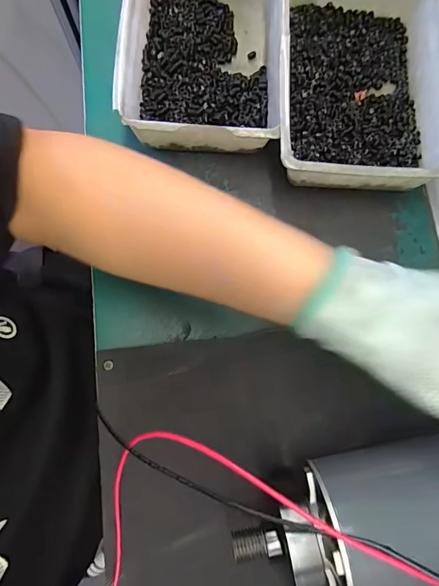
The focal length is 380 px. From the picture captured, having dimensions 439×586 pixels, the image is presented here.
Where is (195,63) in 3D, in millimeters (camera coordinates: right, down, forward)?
(-23, -214, 350)

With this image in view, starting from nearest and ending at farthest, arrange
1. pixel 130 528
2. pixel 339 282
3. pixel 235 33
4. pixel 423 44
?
pixel 339 282 < pixel 130 528 < pixel 423 44 < pixel 235 33

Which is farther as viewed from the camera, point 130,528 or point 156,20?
point 156,20

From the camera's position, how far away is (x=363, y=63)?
1.160 feet

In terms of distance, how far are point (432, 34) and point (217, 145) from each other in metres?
0.20

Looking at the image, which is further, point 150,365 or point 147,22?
point 147,22

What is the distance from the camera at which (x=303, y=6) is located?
35.3cm

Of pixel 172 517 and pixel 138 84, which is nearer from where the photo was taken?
pixel 172 517

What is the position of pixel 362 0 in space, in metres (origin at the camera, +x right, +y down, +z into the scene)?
(0.131, -0.269, 0.348)

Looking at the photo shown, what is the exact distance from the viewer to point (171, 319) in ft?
1.06

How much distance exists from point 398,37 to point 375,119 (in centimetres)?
9.7

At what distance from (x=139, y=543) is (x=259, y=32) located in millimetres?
456

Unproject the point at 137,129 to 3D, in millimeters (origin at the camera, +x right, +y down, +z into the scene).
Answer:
(-65, -131, 300)

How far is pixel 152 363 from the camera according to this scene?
31.2cm

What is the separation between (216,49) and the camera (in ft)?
1.19

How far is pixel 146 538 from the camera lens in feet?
0.94

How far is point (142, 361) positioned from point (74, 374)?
0.06 metres

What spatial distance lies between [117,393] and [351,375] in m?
0.19

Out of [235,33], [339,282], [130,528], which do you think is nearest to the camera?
[339,282]

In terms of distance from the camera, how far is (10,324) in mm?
289

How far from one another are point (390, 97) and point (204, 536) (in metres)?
0.40

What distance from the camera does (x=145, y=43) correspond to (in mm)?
349

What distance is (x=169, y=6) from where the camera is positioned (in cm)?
36.5
